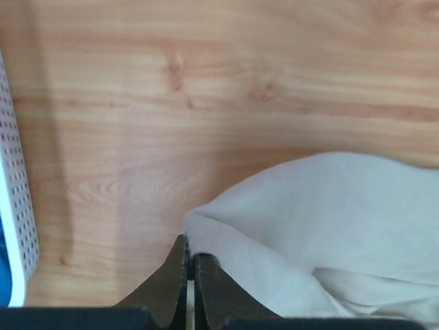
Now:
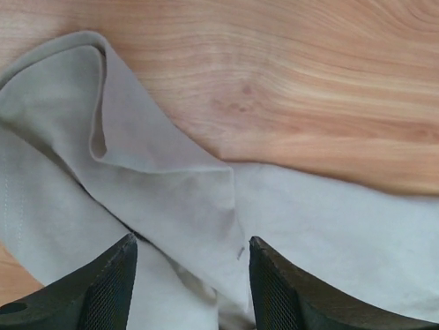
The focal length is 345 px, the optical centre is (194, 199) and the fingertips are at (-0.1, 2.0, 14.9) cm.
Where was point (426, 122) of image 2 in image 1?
[411, 105]
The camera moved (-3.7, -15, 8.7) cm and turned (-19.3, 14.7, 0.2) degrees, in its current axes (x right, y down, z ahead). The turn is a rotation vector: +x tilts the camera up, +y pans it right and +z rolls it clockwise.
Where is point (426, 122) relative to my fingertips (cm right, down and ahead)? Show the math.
In image 1: (411, 105)
Lens distortion: small
Without the rotation = (411, 105) rotated by (19.3, -14.7, -0.2) degrees = (324, -17)
Shift in y = -17 − 122 = -139 px
Pixels from centre = -17 − 199 = -216 px
Depth = (focal length × move down − pixels from centre × move ahead) / shift = (345 × (-15) − (-216) × 8.7) / (-139) = (-5175 − (-1879.2)) / (-139) = -3295.8 / (-139) = 23.7 cm
Right of the camera ≈ 16.1 cm
Down from the camera ≈ -5.4 cm
Offset = (right, down, depth) − fingertips = (16.1, -5.4, 23.7) − (-0.1, 2.0, 14.9) = (16.2, -7.4, 8.8) cm
Between the fingers? no
